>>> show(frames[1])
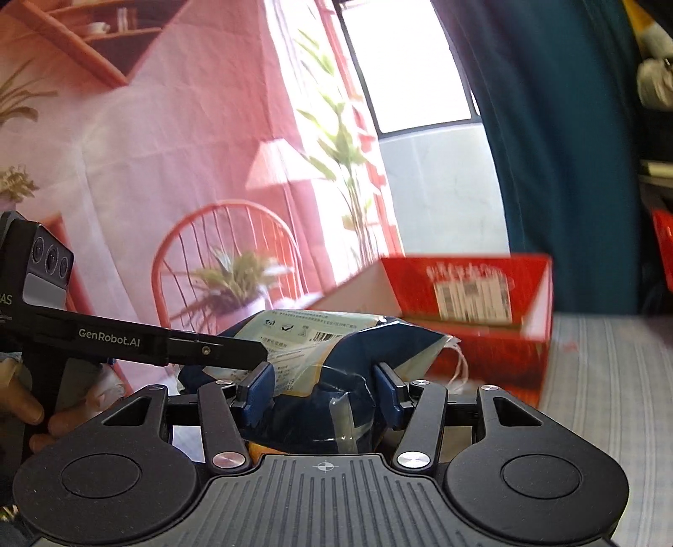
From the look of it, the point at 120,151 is 19.3 inches from the camera.
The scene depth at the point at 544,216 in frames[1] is 17.3 inches.
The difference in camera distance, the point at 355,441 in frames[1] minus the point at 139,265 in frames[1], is -17.0 inches.
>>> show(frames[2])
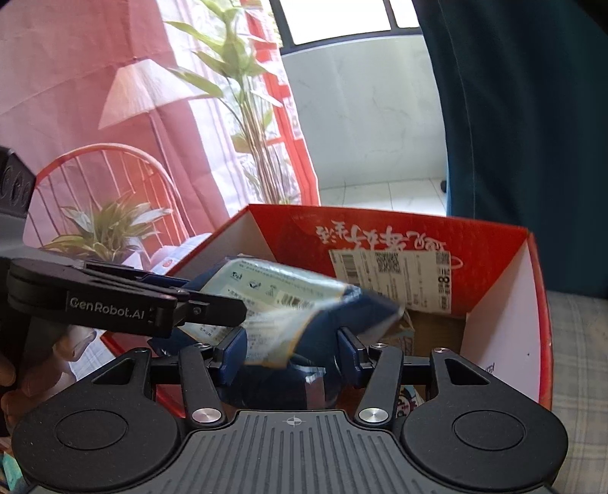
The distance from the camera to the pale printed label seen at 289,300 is 6.1 inches.
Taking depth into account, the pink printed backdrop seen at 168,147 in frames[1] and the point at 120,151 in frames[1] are 4.4 inches apart.
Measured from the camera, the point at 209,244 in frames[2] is 11.6 inches away.
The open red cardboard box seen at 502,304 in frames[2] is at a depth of 7.1 inches.
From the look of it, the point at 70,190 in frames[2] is 15.5 inches from the camera.
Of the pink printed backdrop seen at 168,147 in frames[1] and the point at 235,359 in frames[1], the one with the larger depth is the pink printed backdrop seen at 168,147 in frames[1].
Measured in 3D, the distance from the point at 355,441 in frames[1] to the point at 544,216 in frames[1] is 20.9 inches.
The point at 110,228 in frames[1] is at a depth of 19.8 inches.
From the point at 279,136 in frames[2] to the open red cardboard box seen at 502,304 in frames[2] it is 31.1 inches.
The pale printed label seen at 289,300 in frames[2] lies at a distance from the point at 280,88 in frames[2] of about 33.2 inches.
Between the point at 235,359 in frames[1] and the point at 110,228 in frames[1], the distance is 20.3 inches.
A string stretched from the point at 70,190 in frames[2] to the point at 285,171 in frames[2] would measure 24.8 inches.
